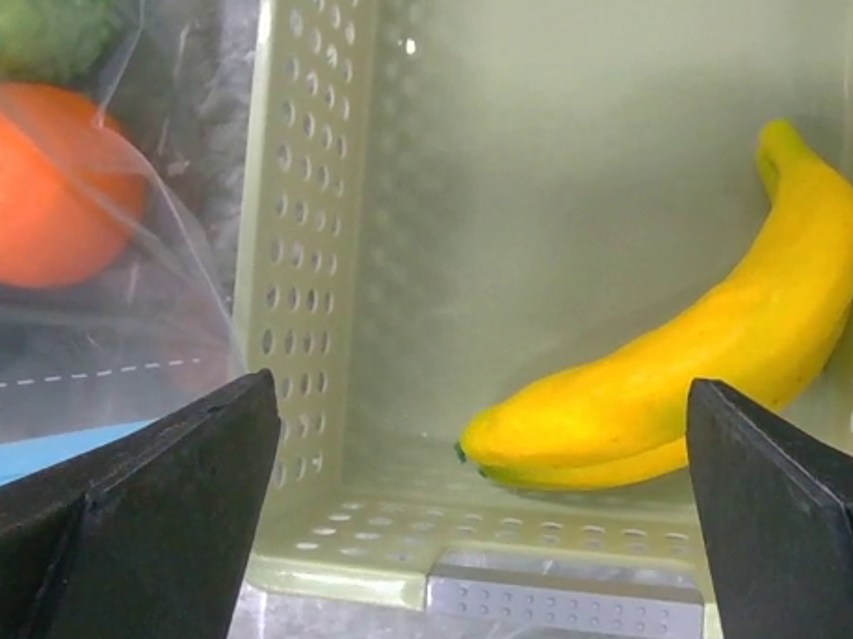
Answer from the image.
**If you had to nudge the orange ball into the gripper's reach, which direction, right or left, in the camera frame would you nudge it?**
Right

**If the orange ball were pushed directly toward the centre of the photo, which way would it move in the image, left or right?**
Right

